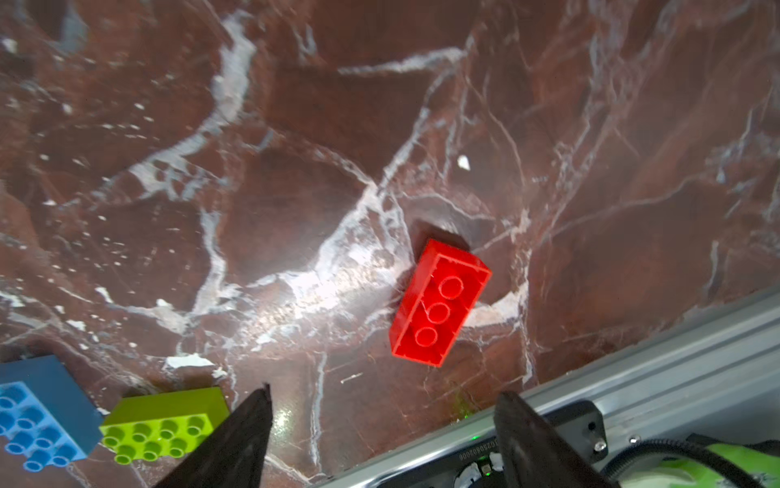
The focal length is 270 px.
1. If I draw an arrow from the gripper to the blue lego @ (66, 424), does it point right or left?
Left.
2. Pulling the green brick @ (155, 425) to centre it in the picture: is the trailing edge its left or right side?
Left.
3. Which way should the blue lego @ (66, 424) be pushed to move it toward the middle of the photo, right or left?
Right.
